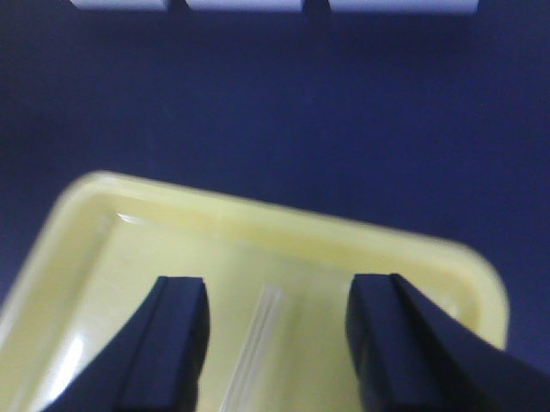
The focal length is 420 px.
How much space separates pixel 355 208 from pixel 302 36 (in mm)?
203

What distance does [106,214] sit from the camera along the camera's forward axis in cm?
37.0

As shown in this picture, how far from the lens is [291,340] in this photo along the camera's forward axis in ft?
0.960

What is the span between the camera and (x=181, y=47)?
18.49 inches

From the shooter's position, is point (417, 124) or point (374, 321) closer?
point (374, 321)

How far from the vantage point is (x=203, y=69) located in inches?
17.55

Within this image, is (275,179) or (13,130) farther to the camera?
(13,130)

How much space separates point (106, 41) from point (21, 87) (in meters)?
0.113

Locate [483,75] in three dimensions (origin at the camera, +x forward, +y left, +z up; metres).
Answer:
(0.362, -0.176, 0.099)

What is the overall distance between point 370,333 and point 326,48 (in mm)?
372

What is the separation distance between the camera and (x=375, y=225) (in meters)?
0.319

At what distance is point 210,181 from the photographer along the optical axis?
14.73 inches

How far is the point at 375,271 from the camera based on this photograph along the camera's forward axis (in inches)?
11.03

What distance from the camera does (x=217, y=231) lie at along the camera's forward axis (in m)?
0.334

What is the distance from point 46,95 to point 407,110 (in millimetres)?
394

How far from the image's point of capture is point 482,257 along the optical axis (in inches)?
11.46

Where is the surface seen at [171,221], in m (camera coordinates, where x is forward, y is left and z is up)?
(0.351, 0.085, -0.025)

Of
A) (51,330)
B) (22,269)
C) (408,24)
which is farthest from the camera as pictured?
(408,24)

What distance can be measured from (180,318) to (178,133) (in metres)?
0.341

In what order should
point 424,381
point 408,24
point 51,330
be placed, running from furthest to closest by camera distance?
point 408,24 → point 51,330 → point 424,381

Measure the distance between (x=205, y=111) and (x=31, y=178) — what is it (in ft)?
0.618

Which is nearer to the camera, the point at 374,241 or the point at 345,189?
the point at 374,241

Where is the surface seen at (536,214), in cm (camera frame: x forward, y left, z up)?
(29.8, -18.1, -1.5)
